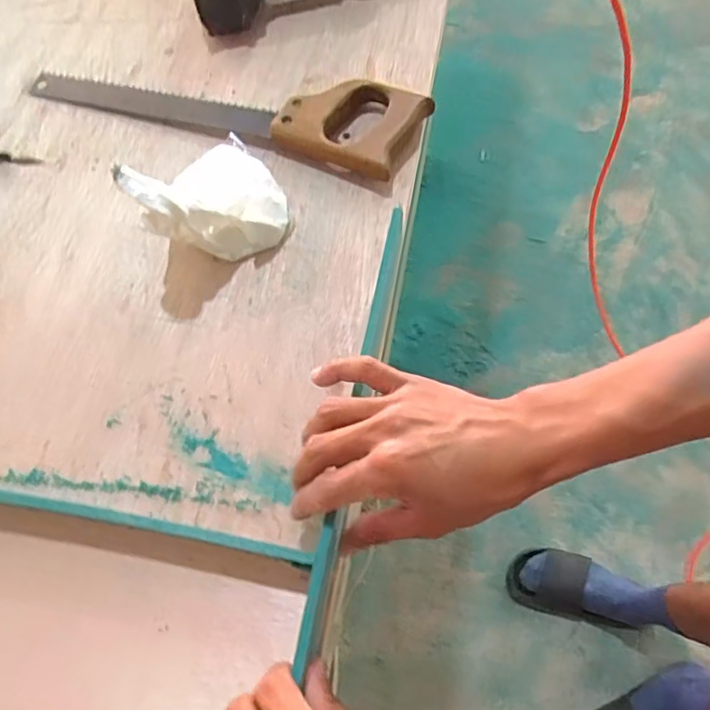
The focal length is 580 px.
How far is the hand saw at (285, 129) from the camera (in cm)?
53.6
